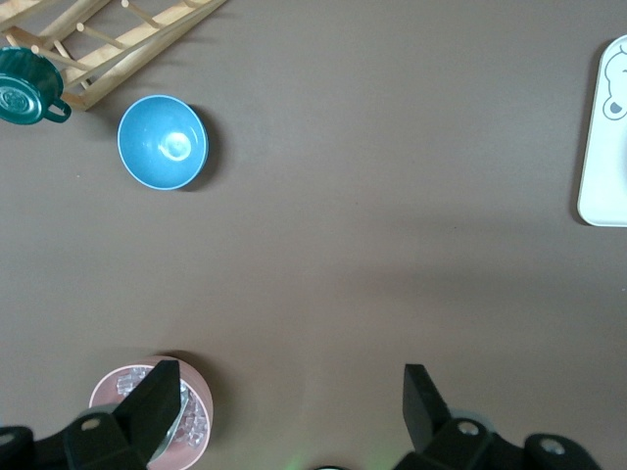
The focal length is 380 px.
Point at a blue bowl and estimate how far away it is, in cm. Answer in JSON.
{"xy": [162, 134], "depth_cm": 58.0}
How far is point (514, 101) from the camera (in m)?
0.553
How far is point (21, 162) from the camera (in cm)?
62.5
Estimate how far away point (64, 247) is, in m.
0.647
